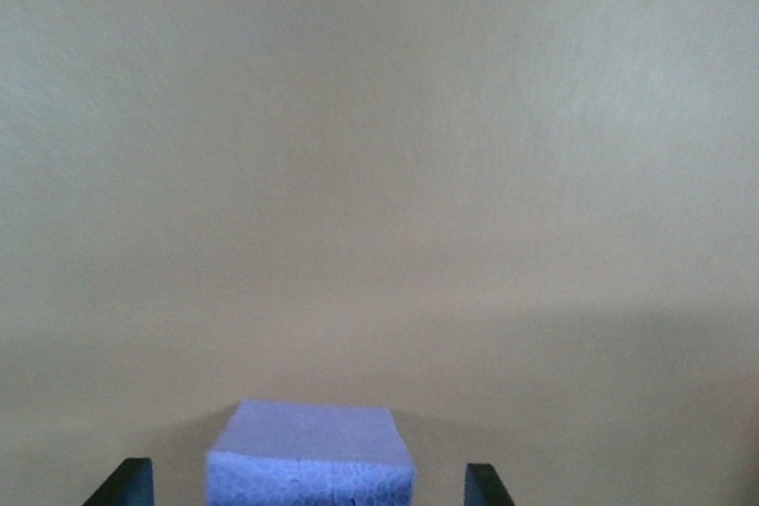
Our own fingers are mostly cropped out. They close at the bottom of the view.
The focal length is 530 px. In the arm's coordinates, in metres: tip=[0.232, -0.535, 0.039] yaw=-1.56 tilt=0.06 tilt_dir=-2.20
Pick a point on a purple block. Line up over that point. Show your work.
Purple block: at (309, 482)
Spot straight below the gripper: (310, 489)
Error right in the image ≈ 0.000 m
Error up in the image ≈ 0.010 m
Image right, in the arm's axes = (cos(yaw), sin(yaw)) = (cos(-1.56), sin(-1.56)) = (0.011, -1.000)
Image up, in the arm's axes = (-sin(yaw), cos(yaw)) = (1.000, 0.011)
Move = error right × image right + error up × image up = 0.000 × (0.011, -1.000) + 0.010 × (1.000, 0.011) = (0.010, 0.000) m
Goal = tip + move = (0.232, -0.535) + (0.010, 0.000) = (0.242, -0.535) m
Length of the move = √(0.010² + 0.000²) = 0.010 m
Lined up before moving (within 0.02 m)? 0.010 < 0.02, so yes
